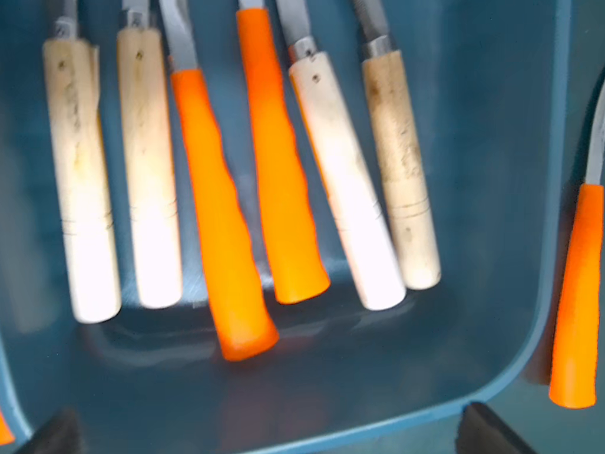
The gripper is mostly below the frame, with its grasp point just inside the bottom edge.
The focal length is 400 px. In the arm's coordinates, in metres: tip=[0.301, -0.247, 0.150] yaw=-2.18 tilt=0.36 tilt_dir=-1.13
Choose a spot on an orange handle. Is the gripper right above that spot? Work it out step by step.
Orange handle: pixel (245, 328)
Going straight down, the gripper lands at: (215, 286)
Offset right in the picture ~ 0.015 m
Offset up in the picture ~ -0.022 m
Picture right, in the arm's axes = (cos(yaw), sin(yaw)) = (cos(-2.18), sin(-2.18)) = (-0.572, -0.820)
Picture up, in the arm's axes = (-sin(yaw), cos(yaw)) = (0.820, -0.572)
Move = offset right * picture right + offset up * picture up = 0.015 * (-0.572, -0.820) + (-0.022) * (0.820, -0.572) = (-0.027, 0.000) m
Goal = tip + move = (0.301, -0.247) + (-0.027, 0.000) = (0.274, -0.247) m
Distance to move = sqrt((-0.027)**2 + 0.000**2) = 0.027 m
Lined up (within 0.02 m)? 0.027 >= 0.02, so no
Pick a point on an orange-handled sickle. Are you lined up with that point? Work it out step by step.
Orange-handled sickle: pixel (301, 277)
Going straight down, the gripper lands at: (215, 286)
Offset right in the picture ~ 0.047 m
Offset up in the picture ~ 0.002 m
Picture right, in the arm's axes = (cos(yaw), sin(yaw)) = (cos(-2.18), sin(-2.18)) = (-0.572, -0.820)
Picture up, in the arm's axes = (-sin(yaw), cos(yaw)) = (0.820, -0.572)
Move = offset right * picture right + offset up * picture up = 0.047 * (-0.572, -0.820) + 0.002 * (0.820, -0.572) = (-0.025, -0.040) m
Goal = tip + move = (0.301, -0.247) + (-0.025, -0.040) = (0.276, -0.287) m
Distance to move = sqrt((-0.025)**2 + (-0.040)**2) = 0.047 m
Lined up (within 0.02 m)? 0.047 >= 0.02, so no
